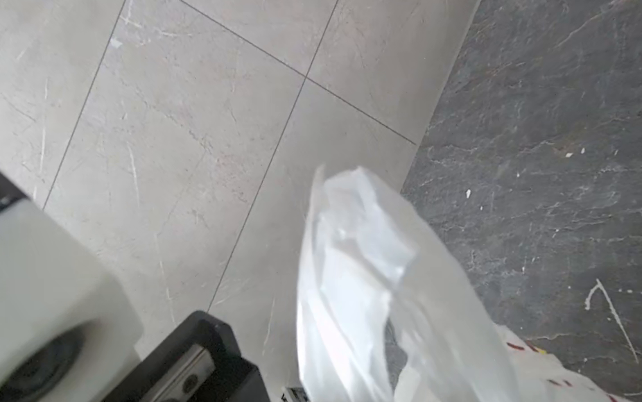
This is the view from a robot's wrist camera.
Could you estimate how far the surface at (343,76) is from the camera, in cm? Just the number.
71
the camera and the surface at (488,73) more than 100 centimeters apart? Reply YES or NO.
NO
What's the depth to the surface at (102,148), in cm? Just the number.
61
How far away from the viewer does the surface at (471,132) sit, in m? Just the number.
0.59
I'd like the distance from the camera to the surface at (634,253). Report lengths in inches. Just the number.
14
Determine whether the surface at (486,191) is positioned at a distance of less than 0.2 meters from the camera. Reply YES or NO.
NO
